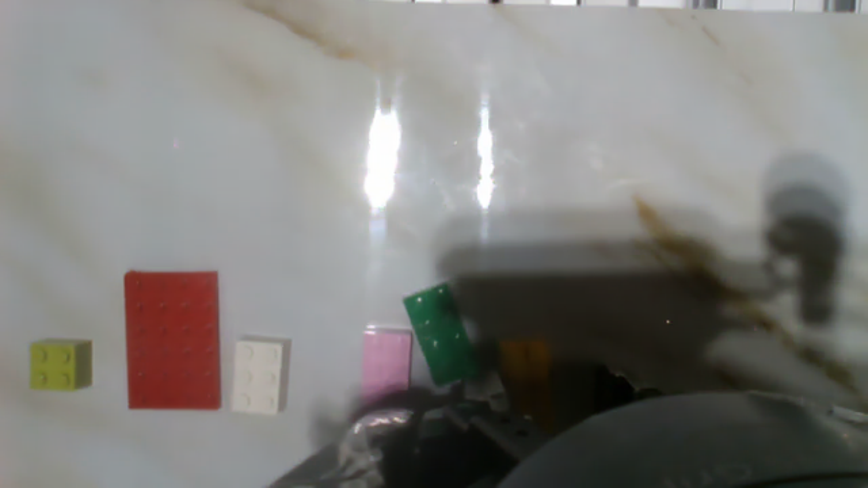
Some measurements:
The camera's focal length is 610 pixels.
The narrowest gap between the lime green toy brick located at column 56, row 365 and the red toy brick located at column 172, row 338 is 0.5 inches.
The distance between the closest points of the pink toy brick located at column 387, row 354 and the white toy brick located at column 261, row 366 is 1.0 inches.
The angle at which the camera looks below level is 86°.
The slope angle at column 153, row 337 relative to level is 2°.
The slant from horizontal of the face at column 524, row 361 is 0°.
